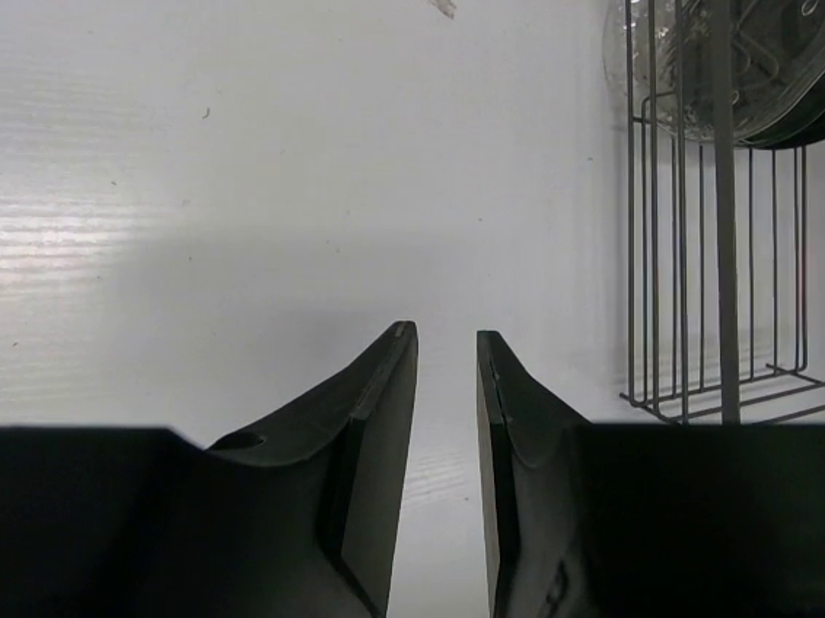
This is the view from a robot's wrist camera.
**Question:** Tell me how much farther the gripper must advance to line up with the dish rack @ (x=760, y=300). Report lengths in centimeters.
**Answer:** 21.0

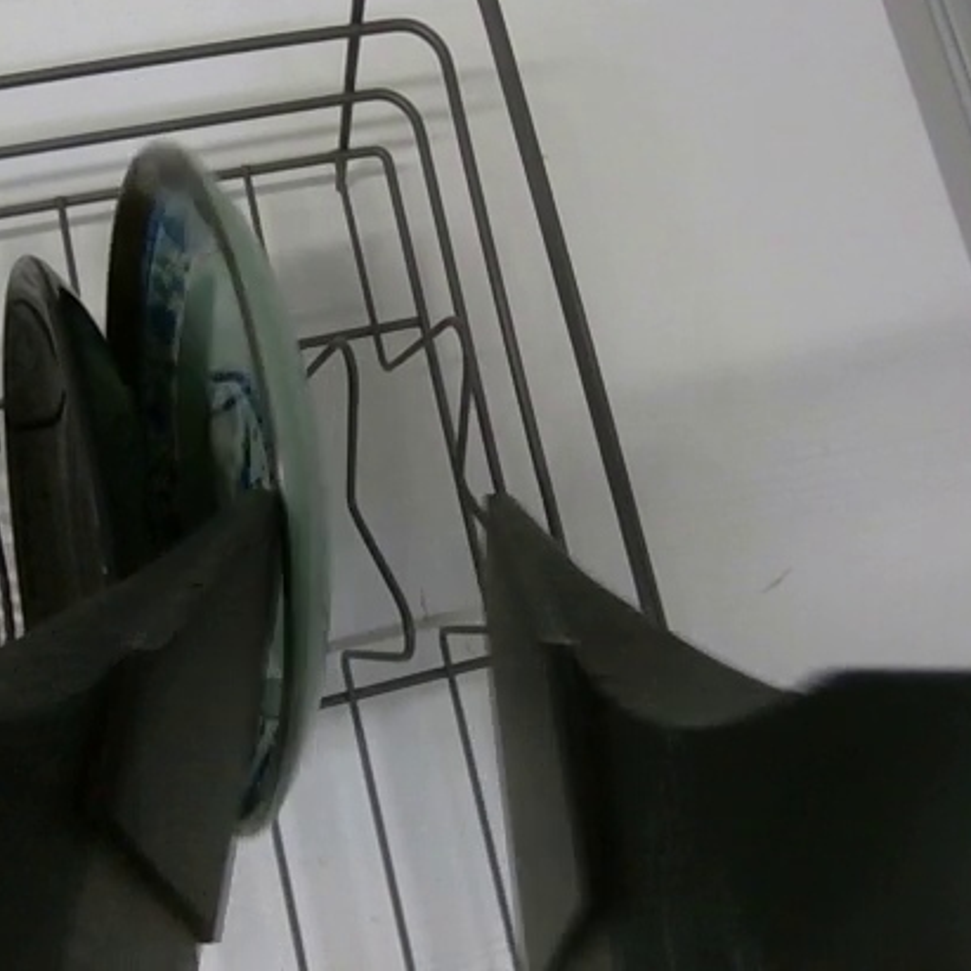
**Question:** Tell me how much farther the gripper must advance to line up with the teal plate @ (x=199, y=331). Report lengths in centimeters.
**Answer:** 4.6

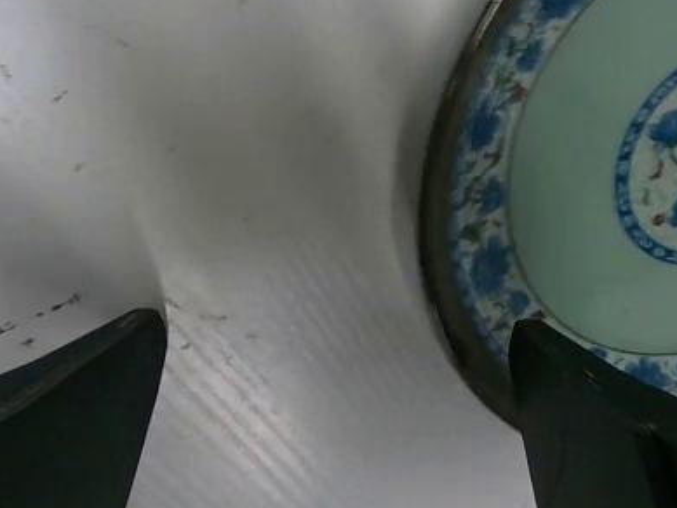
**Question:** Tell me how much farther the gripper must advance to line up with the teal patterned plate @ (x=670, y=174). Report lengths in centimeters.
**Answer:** 3.1

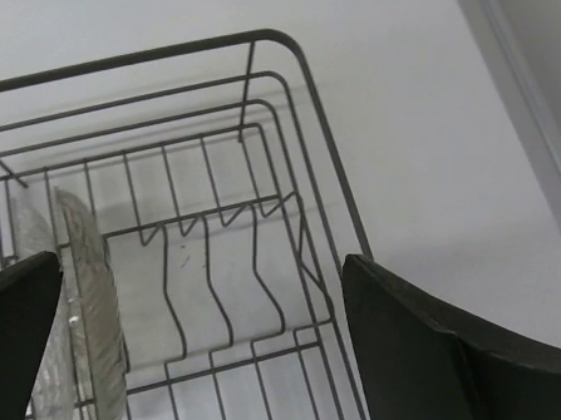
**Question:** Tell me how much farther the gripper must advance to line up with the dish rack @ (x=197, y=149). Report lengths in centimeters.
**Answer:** 20.7

